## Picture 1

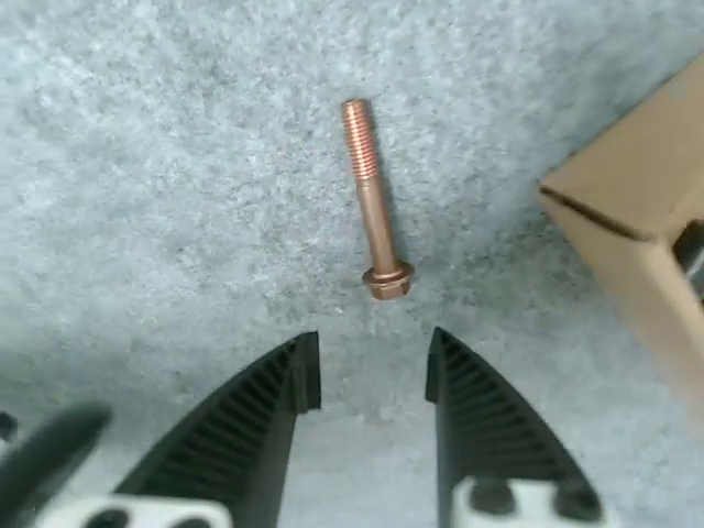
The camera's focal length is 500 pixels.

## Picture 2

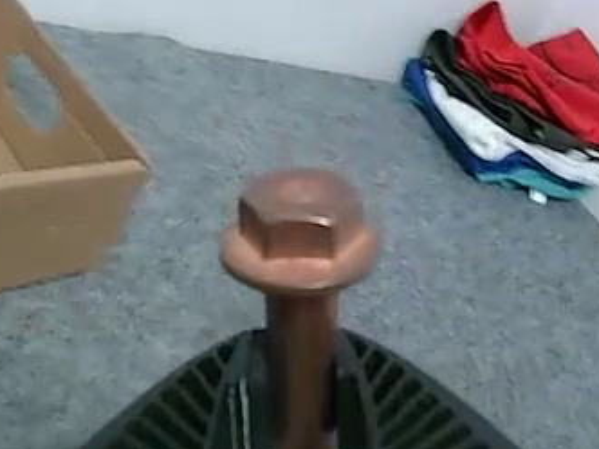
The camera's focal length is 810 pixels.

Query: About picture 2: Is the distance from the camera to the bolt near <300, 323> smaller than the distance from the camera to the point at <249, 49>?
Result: yes
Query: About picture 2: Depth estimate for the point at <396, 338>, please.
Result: 470 millimeters
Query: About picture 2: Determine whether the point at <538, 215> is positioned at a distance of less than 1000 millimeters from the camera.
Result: yes
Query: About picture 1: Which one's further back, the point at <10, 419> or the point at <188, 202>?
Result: the point at <10, 419>
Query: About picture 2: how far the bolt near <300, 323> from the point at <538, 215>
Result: 626 millimeters
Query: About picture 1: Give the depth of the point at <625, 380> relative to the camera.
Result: 242 millimeters
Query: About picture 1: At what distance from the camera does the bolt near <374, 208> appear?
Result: 188 millimeters
